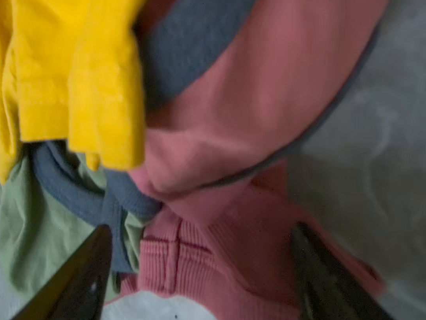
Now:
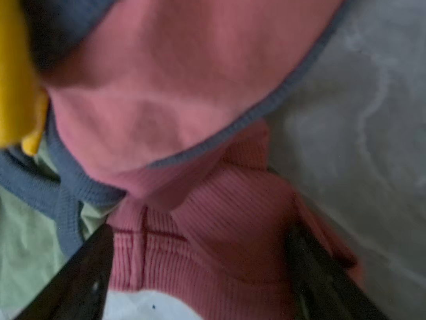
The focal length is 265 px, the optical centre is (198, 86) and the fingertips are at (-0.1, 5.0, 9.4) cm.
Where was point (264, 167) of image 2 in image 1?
[283, 197]
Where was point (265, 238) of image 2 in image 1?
[282, 257]
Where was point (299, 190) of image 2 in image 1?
[312, 216]
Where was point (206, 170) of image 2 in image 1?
[236, 197]
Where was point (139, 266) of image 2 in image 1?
[172, 272]
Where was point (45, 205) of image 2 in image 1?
[88, 214]
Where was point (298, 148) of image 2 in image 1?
[313, 183]
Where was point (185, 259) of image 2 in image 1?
[211, 270]
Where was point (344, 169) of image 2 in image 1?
[351, 203]
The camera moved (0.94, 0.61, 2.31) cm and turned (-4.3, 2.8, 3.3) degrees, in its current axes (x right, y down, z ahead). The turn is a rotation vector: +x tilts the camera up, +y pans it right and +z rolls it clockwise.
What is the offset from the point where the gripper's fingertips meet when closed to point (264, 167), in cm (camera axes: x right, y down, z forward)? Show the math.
In image 1: (283, 197)
Lens distortion: small
Corrected for the turn = (283, 197) rotated by (4.3, -2.8, -3.3) degrees = (272, 168)
Parallax in x = 272 - 264 = 8 px, too small to triangulate
Estimated depth: about 9.9 cm
Right of the camera: about 2.5 cm
Down from the camera: about 2.8 cm
Offset = (right, down, depth) - fingertips = (2.5, 2.8, 9.9) - (-0.1, 5.0, 9.4) = (2.6, -2.2, 0.5) cm
Between the fingers? maybe
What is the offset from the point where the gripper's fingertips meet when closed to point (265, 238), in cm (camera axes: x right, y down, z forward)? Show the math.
In image 1: (282, 257)
Lens distortion: small, but non-square pixels can throw off triangulation
Estimated depth: about 8.8 cm
Right of the camera: about 2.2 cm
Down from the camera: about 4.7 cm
Offset = (right, down, depth) - fingertips = (2.2, 4.7, 8.8) - (-0.1, 5.0, 9.4) = (2.3, -0.3, -0.6) cm
Between the fingers? maybe
